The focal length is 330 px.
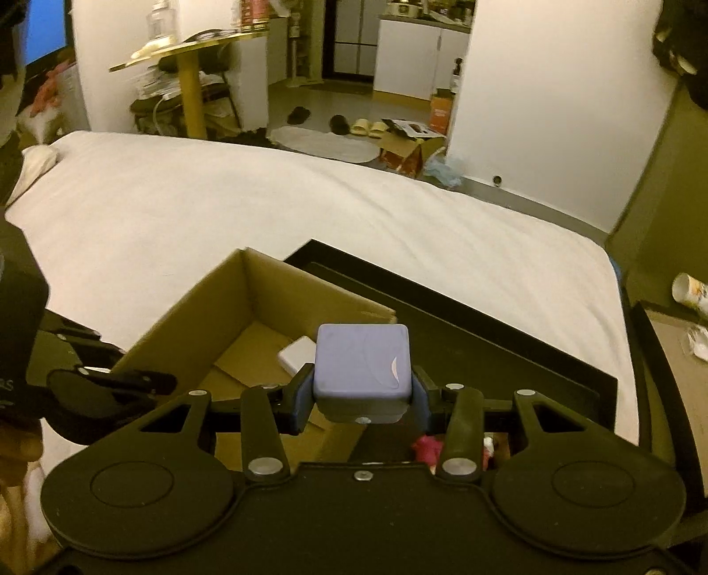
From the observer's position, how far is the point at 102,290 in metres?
0.36

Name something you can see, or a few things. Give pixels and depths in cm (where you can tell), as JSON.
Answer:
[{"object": "lavender square block", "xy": [362, 365], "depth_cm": 11.8}, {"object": "cup", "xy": [690, 290]}, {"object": "black tray", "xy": [509, 345], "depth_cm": 35.1}]

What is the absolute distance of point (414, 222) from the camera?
507 mm

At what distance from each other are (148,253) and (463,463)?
50.8 centimetres

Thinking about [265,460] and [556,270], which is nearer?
[265,460]

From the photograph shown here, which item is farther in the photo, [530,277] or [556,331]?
[530,277]

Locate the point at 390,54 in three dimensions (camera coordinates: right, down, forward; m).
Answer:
(0.208, -1.844, 2.079)

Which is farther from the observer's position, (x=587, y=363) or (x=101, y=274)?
(x=101, y=274)

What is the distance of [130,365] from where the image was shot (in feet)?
0.65

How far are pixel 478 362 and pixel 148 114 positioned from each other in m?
1.71

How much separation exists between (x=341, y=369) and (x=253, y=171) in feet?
1.91

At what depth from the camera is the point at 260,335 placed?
33.0 cm

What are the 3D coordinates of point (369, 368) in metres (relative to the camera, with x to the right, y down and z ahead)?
(0.002, 0.028, 0.117)

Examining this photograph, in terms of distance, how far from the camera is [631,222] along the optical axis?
3.511ft

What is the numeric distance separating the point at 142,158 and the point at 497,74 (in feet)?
4.30

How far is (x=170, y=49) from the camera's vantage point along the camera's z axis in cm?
60.0

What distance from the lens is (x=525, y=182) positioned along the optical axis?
1.35 metres

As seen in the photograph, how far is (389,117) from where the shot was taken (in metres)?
2.03
